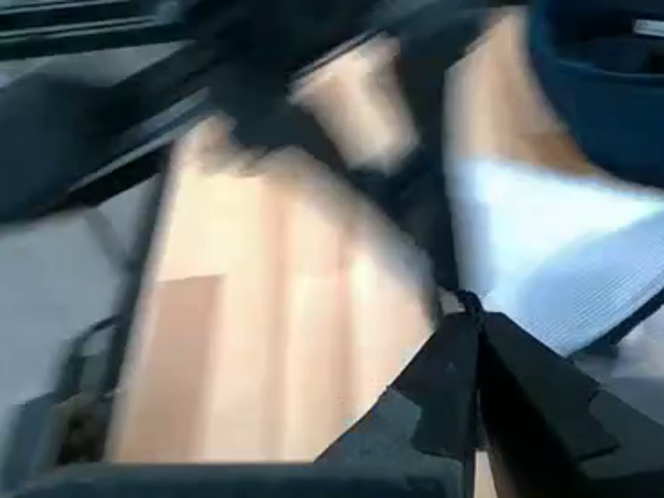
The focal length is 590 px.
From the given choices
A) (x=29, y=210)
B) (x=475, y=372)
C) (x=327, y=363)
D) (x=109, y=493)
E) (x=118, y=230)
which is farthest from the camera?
(x=118, y=230)

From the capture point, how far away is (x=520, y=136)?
17.65 inches

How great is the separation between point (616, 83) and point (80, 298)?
61.27 inches

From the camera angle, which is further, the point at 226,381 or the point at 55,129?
the point at 226,381

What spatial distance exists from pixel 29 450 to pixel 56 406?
0.073 feet

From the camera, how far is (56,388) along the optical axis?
1.079 ft

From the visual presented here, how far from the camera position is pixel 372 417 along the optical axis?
0.218ft

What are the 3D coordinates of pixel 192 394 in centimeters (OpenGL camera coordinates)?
(-8.0, -8.6, -36.5)

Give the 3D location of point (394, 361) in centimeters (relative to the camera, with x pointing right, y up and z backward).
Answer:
(3.9, -6.7, -35.1)

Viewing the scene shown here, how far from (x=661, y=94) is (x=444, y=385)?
0.316 m

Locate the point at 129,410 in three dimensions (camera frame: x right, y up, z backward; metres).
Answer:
(-0.116, -0.094, -0.366)

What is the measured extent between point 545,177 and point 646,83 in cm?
10.6

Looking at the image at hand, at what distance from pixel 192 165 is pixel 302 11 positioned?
1.196 feet

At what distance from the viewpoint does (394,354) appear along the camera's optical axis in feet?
1.161

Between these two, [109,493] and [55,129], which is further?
[55,129]

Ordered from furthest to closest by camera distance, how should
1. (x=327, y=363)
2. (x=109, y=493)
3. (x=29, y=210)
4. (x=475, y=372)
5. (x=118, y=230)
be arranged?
(x=118, y=230) > (x=327, y=363) > (x=29, y=210) > (x=475, y=372) > (x=109, y=493)

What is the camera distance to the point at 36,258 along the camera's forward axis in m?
1.752

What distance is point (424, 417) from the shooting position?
0.065 meters

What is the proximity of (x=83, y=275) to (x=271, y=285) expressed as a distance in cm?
142.3

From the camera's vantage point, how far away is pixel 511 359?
3.16 inches

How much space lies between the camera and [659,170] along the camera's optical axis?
1.175 ft

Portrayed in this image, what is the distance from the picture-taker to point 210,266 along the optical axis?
1.389 feet

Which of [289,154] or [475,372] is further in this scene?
[289,154]
